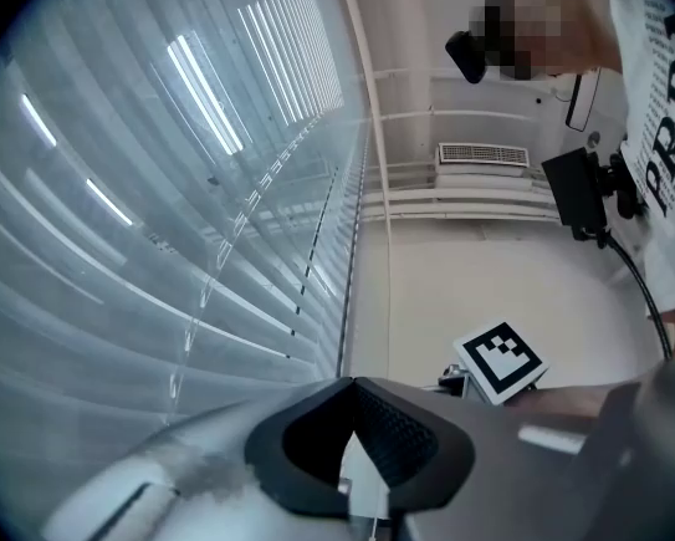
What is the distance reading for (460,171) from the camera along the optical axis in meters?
1.604

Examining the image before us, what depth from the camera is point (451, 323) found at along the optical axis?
1562mm

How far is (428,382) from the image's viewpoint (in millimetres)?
1357

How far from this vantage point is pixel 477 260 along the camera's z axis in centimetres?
182.1

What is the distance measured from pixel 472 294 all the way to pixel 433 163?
1558mm

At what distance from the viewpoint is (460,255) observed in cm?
190.9

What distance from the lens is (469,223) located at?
211.9 centimetres

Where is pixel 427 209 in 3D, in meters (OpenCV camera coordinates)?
(0.958, -0.666, 1.852)

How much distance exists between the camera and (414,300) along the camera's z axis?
1.776m

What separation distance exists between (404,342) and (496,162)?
2.037m

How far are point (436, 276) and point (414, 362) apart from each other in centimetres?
92.7

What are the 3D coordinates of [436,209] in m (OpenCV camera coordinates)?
(1.065, -0.667, 1.824)

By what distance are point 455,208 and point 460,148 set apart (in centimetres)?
62.0

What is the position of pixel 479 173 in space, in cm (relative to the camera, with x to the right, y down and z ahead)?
(148.7, -105.2, 157.1)

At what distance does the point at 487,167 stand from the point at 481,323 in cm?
161.5

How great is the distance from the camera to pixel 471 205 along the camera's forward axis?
67.30 inches

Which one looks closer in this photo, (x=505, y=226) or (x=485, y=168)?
(x=485, y=168)

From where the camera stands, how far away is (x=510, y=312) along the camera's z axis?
143.9 centimetres

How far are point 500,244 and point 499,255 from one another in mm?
190
